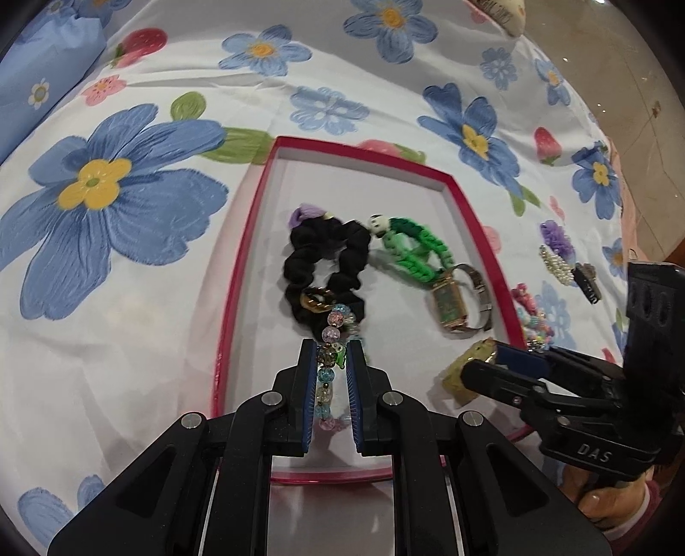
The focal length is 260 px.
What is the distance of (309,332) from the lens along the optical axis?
0.160 m

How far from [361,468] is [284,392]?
82 mm

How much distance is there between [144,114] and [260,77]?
169 millimetres

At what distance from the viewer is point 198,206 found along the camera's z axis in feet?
0.605

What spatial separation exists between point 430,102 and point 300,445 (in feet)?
1.784

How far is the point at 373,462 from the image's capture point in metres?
0.122

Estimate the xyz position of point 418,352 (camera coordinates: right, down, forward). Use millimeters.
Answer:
(61, 49, 171)

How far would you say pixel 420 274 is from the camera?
0.640 feet

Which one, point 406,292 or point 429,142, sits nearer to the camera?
point 406,292

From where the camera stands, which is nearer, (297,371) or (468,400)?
(297,371)

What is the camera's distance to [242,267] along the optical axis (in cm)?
16.3

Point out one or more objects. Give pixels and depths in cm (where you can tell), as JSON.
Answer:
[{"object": "purple scrunchie", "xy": [557, 235]}, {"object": "red-rimmed tray", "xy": [240, 274], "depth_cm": 15.6}, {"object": "pearl clip", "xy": [557, 265], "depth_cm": 30.2}, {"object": "pastel bead bracelet", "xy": [328, 342]}, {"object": "dark clip", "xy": [587, 278]}, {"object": "green braided band", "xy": [411, 248]}]

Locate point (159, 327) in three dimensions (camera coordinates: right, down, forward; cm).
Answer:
(-10.1, 2.7, 13.2)

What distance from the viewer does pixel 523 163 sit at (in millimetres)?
461

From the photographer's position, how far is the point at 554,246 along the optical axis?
0.341 meters

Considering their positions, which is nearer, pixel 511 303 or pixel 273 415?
pixel 273 415

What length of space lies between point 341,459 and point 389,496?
0.124 feet

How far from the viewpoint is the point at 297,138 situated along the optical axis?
0.248m
